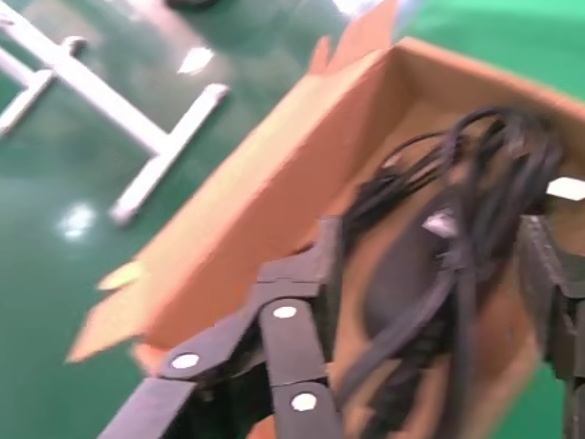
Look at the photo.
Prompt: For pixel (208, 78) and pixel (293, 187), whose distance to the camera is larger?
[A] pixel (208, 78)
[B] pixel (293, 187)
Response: [A] pixel (208, 78)

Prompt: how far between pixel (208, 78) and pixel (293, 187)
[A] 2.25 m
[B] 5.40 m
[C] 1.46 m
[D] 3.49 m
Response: [C] 1.46 m

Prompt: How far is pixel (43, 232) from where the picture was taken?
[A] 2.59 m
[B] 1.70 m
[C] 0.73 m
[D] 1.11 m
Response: [B] 1.70 m

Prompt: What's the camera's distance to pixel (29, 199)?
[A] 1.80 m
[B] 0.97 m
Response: [A] 1.80 m

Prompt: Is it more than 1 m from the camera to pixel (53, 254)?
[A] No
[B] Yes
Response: [B] Yes

